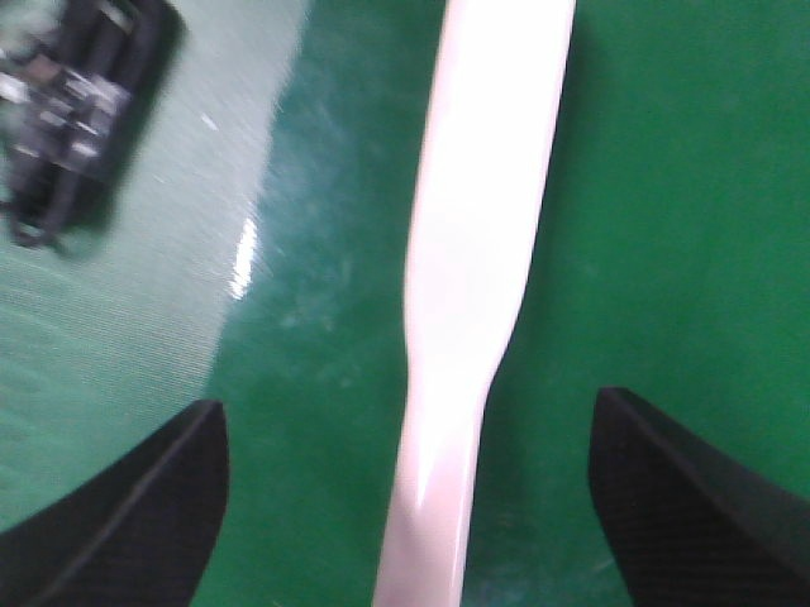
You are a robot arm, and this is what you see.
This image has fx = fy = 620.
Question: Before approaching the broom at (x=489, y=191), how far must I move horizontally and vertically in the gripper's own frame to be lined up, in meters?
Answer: 0.027 meters right, then 0.028 meters up

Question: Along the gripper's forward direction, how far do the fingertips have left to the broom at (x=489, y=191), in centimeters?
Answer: ~9.1 centimeters

